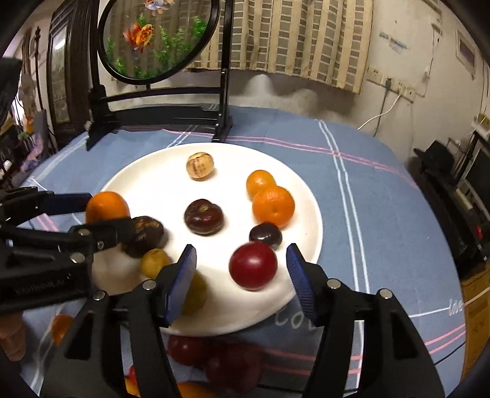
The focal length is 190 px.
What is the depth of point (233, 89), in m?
0.876
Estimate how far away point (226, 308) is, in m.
0.130
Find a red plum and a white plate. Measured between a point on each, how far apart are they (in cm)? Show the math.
Red plum: at (253, 264), depth ≈ 13.2 cm
White plate: at (306, 196), depth ≈ 20.8 cm
Offset in the image plane ≈ 8.3 cm
Depth offset = 20.8 - 13.2 = 7.6 cm
Straight-line distance = √(offset in the image plane² + depth offset²) = √(8.3² + 7.6²) = 11.3 cm
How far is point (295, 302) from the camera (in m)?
0.145
